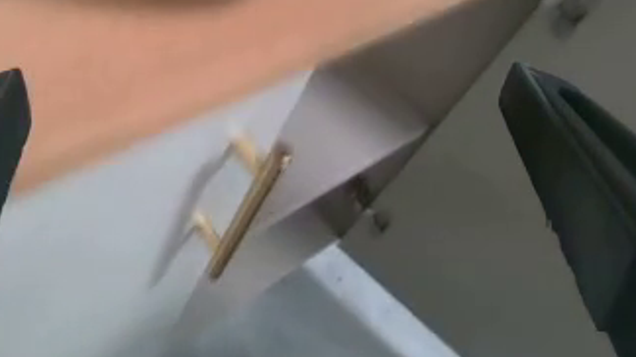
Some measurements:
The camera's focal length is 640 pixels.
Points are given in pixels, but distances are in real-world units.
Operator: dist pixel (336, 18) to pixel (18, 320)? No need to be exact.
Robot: 21 centimetres.
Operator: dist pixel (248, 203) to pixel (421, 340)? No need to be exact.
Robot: 83 centimetres.
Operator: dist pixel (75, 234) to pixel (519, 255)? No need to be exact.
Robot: 63 centimetres.
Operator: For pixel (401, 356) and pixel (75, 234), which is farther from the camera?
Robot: Pixel (401, 356).
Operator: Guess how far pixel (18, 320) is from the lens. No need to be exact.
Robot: 31 centimetres.
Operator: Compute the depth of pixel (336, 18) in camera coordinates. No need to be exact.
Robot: 25 centimetres.
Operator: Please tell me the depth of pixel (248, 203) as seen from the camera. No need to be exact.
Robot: 35 centimetres.
